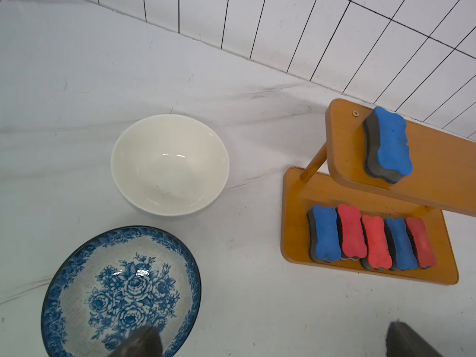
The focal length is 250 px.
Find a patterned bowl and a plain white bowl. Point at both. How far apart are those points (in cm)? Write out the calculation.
Patterned bowl: at (128, 282), depth ≈ 25.5 cm
Plain white bowl: at (170, 157), depth ≈ 32.2 cm
Offset across the image ≈ 12.9 cm
Depth offset = 32.2 - 25.5 = 6.7 cm
Straight-line distance = sqrt(offset across the image^2 + depth offset^2) = sqrt(12.9^2 + 6.7^2) = 14.5 cm
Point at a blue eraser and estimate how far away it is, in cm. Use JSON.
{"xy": [396, 228], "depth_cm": 36.3}
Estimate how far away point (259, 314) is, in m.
0.290
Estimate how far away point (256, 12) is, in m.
0.418
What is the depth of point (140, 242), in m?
0.249
